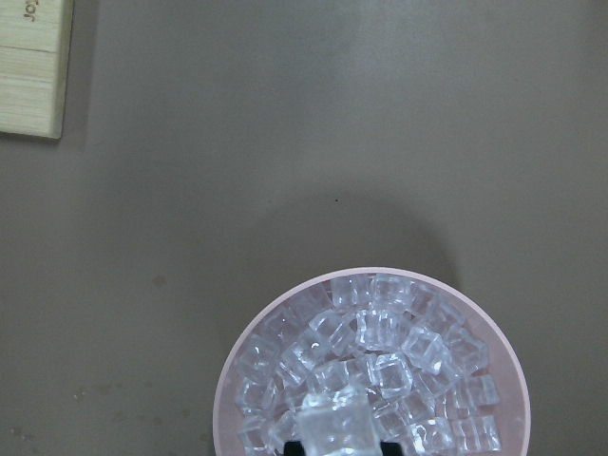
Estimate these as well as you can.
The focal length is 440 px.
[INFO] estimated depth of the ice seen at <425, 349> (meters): 0.29
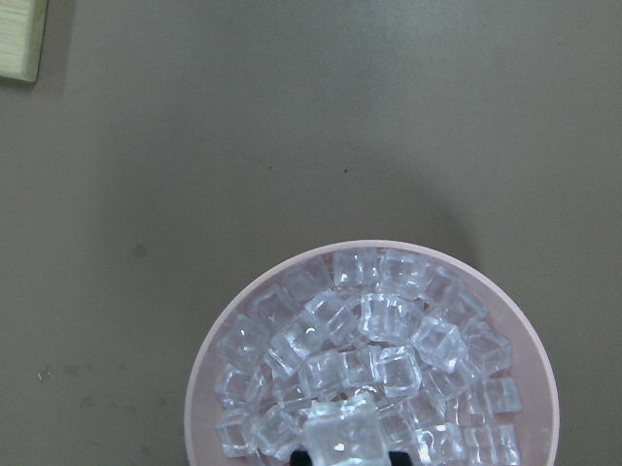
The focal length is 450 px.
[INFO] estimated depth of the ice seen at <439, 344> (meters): 0.26
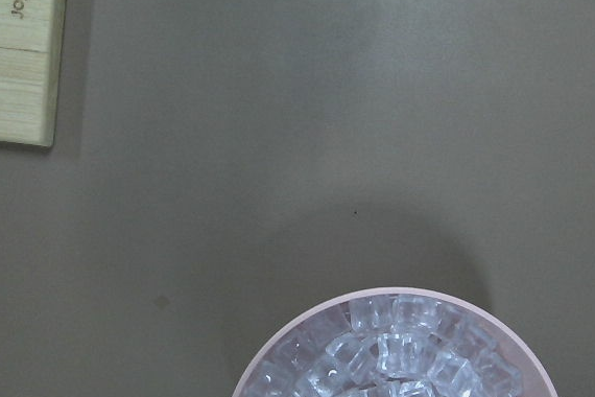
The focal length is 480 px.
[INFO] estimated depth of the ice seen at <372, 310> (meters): 0.28
